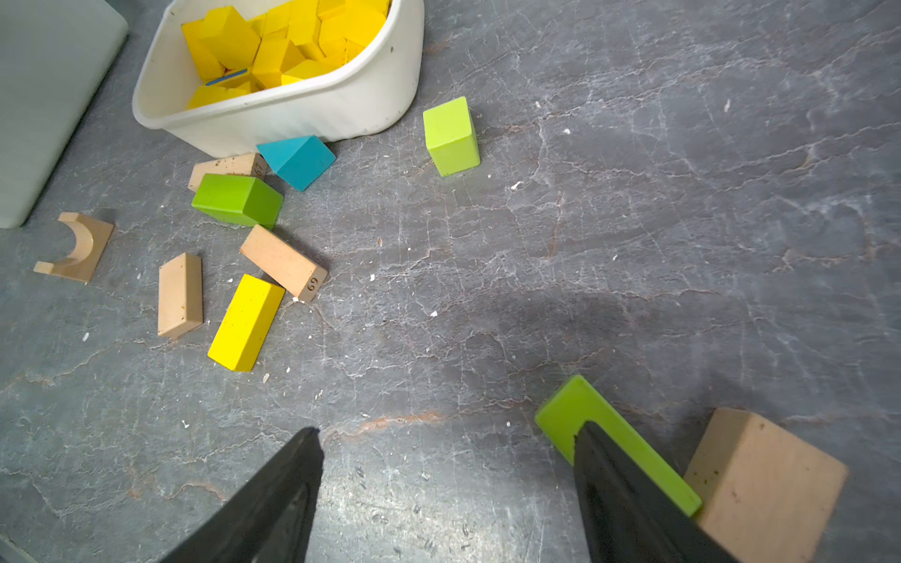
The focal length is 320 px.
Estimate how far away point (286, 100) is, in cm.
21.3
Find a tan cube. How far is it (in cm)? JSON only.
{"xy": [766, 477], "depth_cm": 11.4}
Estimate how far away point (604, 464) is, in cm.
8.0
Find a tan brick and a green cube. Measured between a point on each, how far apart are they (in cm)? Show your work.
Tan brick: at (285, 263), depth ≈ 23.0 cm
Green cube: at (451, 137), depth ≈ 19.8 cm
Difference in the image plane ≈ 14.1 cm
Depth difference = 23.0 - 19.8 = 3.2 cm
Distance = √(difference in the image plane² + depth difference²) = √(14.1² + 3.2²) = 14.5 cm
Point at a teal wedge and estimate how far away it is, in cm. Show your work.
Pixel: (296, 158)
Edges: (275, 172), (316, 136)
Size in pixels = √((316 - 275)² + (172 - 136)²) = 55 px
Physical size ≈ 4.1 cm
Distance from the camera = focal length × physical size / size in pixels = 320 × 4.1 / 55 = 23.9 cm
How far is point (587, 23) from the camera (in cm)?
22.9
